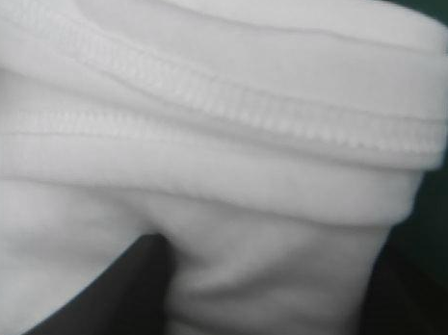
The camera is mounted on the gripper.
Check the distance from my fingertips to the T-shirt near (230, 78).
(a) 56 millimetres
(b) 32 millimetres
a
